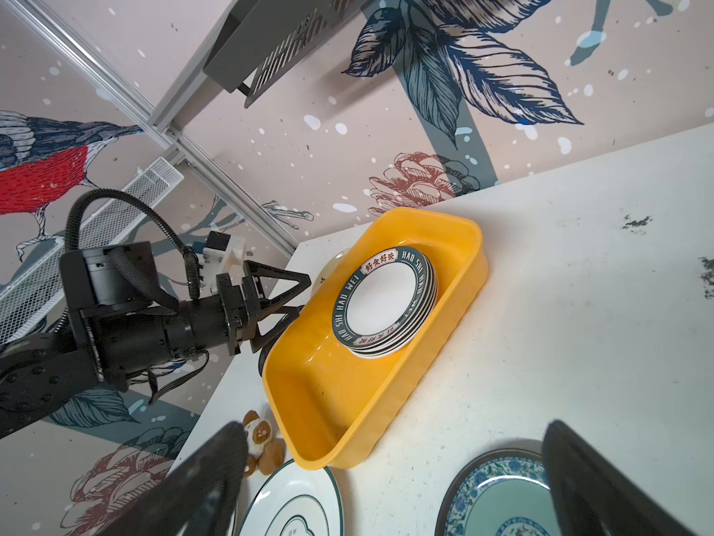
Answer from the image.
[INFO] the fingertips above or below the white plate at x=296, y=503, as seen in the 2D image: above
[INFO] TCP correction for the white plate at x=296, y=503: left 12.4 cm, down 34.4 cm
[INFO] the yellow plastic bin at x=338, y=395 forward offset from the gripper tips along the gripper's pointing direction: 26.0 cm
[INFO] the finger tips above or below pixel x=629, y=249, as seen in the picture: below
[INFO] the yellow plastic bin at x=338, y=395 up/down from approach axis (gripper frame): down 28.2 cm
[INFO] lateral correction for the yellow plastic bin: left
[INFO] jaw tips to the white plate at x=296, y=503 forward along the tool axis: 15.4 cm
